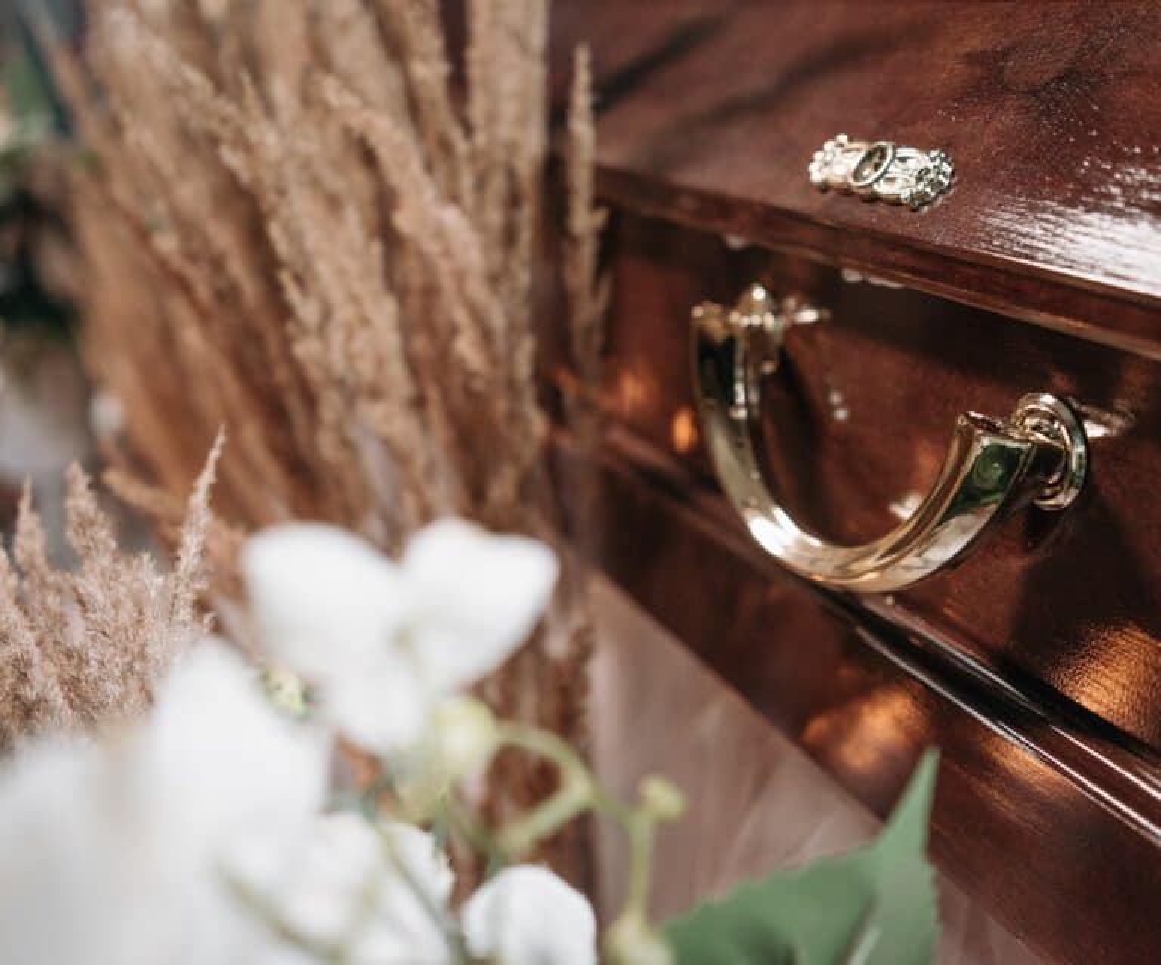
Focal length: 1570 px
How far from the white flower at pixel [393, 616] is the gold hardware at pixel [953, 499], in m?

about 0.297 m

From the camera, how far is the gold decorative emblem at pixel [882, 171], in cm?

about 70.7 cm

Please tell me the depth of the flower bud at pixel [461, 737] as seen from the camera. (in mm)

about 444 mm

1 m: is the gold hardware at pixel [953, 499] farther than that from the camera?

no

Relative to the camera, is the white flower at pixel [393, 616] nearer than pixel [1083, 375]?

yes

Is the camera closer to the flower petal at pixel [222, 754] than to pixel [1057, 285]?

yes

